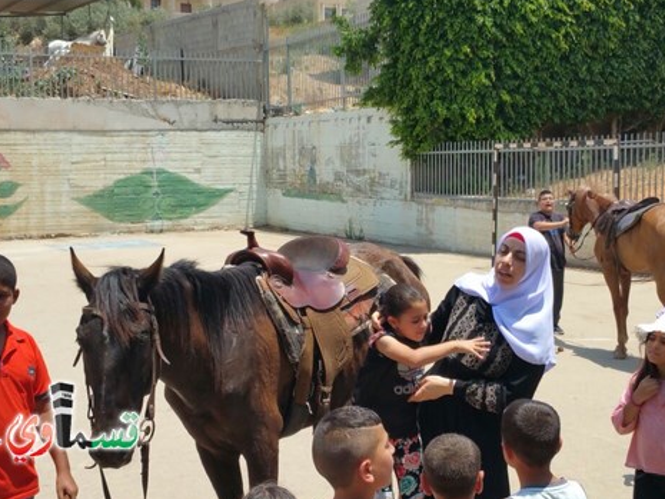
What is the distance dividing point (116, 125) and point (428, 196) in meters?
10.2

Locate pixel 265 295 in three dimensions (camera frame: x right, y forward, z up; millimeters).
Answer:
(-333, 4932, -227)

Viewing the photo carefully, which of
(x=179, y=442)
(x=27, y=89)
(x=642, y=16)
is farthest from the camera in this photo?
(x=27, y=89)

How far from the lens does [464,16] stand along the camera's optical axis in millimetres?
20566

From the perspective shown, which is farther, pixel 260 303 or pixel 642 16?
pixel 642 16

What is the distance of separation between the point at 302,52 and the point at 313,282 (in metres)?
23.6

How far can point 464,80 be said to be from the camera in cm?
2083

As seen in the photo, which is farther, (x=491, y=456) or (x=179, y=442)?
(x=179, y=442)

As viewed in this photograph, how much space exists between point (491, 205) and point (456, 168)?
1742 millimetres

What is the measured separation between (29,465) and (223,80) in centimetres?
2653

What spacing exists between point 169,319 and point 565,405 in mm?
4642

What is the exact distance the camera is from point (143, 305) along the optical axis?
4.19 m

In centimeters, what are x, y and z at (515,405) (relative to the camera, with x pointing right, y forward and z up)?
(61, 329, -52)

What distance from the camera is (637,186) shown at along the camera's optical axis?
1656 cm

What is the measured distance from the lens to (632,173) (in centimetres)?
1658

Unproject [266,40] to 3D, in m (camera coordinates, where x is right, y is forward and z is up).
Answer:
(-1.96, 29.61, 6.22)

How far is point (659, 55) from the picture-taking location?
22803mm

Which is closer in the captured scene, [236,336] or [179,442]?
[236,336]

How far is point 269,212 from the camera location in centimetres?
2923

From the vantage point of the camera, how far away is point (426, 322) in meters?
4.14

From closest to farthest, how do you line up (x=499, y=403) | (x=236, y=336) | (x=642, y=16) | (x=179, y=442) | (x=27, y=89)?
1. (x=499, y=403)
2. (x=236, y=336)
3. (x=179, y=442)
4. (x=642, y=16)
5. (x=27, y=89)

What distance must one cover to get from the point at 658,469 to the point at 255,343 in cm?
191

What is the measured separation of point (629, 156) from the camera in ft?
55.2
